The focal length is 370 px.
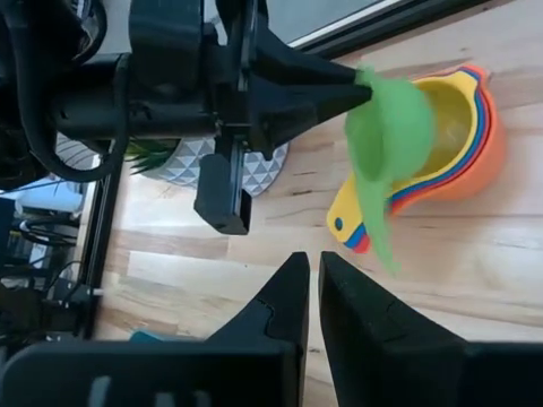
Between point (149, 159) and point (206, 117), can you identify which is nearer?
point (206, 117)

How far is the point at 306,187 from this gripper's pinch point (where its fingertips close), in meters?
0.287

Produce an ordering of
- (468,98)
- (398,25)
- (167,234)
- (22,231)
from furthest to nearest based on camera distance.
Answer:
1. (22,231)
2. (167,234)
3. (398,25)
4. (468,98)

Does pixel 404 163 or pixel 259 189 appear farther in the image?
pixel 259 189

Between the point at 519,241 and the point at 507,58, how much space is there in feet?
0.463

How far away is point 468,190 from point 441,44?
14.0 cm

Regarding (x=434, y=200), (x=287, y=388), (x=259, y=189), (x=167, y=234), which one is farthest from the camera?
(x=167, y=234)

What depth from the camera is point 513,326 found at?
0.784 feet

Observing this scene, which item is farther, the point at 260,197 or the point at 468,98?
the point at 260,197

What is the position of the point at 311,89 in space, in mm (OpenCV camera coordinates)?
(26, -72, 233)

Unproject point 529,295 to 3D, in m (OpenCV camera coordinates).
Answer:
(0.171, 0.061, 0.236)

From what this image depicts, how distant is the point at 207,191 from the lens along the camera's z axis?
0.202 meters

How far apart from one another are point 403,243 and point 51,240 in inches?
63.07

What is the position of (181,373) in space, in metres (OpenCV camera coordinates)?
(-0.008, 0.016, 0.034)

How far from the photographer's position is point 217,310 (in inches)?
17.84

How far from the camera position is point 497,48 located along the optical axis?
28.3 cm

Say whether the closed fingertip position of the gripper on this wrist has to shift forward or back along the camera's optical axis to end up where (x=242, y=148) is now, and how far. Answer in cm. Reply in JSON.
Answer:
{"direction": "forward", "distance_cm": 13.1}

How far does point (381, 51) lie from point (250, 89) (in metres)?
0.204

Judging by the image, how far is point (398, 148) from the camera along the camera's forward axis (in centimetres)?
22.0

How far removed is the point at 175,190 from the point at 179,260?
11.6 cm

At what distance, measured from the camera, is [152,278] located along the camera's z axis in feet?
1.902

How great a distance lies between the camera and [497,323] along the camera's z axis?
0.246 metres

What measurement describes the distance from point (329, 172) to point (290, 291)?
306 millimetres

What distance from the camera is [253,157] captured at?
390 mm

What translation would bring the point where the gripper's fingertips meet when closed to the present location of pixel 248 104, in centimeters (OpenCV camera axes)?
(-2.6, -7.7, 10.6)

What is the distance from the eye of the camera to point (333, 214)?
0.295 meters

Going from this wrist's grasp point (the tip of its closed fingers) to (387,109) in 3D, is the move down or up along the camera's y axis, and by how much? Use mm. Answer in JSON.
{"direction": "up", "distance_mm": 76}
